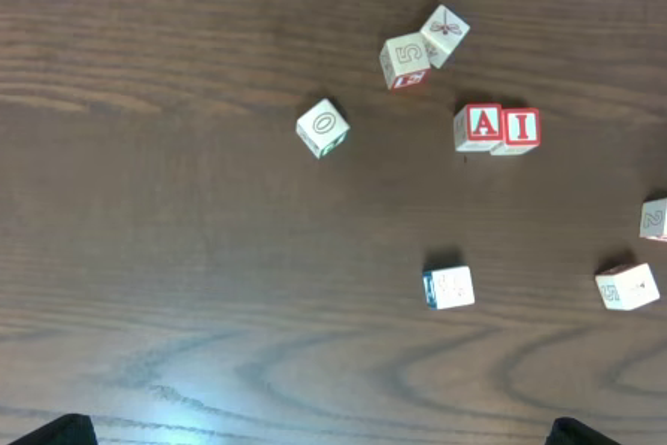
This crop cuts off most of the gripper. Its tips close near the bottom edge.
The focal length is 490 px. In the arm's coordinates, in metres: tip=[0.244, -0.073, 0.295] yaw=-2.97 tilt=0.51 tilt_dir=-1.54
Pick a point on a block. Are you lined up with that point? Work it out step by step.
Block: at (628, 284)
Going straight down, the gripper lands at: (284, 329)
Offset right in the picture: about 0.277 m
Offset up in the picture: about 0.038 m
Picture right, in the arm's axes = (cos(yaw), sin(yaw)) = (cos(-2.97), sin(-2.97)) = (-0.985, -0.171)
Picture up, in the arm's axes = (-sin(yaw), cos(yaw)) = (0.171, -0.985)
Move = offset right * picture right + offset up * picture up = 0.277 * (-0.985, -0.171) + 0.038 * (0.171, -0.985) = (-0.266, -0.085) m
Target = tip + move = (0.244, -0.073) + (-0.266, -0.085) = (-0.022, -0.158) m
Length of the move = sqrt((-0.266)^2 + (-0.085)^2) = 0.279 m
Lined up (within 0.02 m)? 0.279 >= 0.02, so no
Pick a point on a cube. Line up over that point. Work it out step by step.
Cube: at (323, 127)
Going straight down, the gripper lands at: (284, 329)
Offset right in the picture: about 0.027 m
Offset up in the picture: about 0.158 m
Picture right, in the arm's axes = (cos(yaw), sin(yaw)) = (cos(-2.97), sin(-2.97)) = (-0.985, -0.171)
Picture up, in the arm's axes = (-sin(yaw), cos(yaw)) = (0.171, -0.985)
Move = offset right * picture right + offset up * picture up = 0.027 * (-0.985, -0.171) + 0.158 * (0.171, -0.985) = (0.000, -0.160) m
Target = tip + move = (0.244, -0.073) + (0.000, -0.160) = (0.244, -0.233) m
Length of the move = sqrt(0.000^2 + (-0.160)^2) = 0.160 m
Lined up before the move (within 0.02 m)? 0.160 >= 0.02, so no
